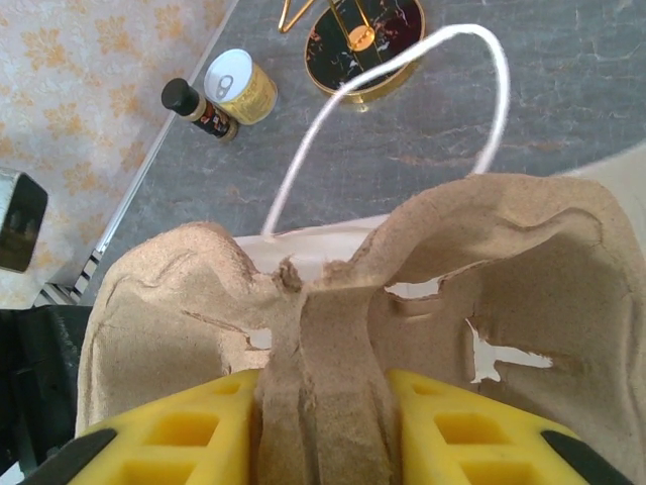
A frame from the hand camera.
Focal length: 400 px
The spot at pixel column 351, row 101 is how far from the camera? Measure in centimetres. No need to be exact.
49 centimetres
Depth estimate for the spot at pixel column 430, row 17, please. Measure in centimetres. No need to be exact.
48 centimetres
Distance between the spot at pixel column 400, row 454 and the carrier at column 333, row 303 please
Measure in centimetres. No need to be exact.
3 centimetres
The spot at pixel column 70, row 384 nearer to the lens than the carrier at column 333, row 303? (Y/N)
N
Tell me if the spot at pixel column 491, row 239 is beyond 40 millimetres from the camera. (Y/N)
Y
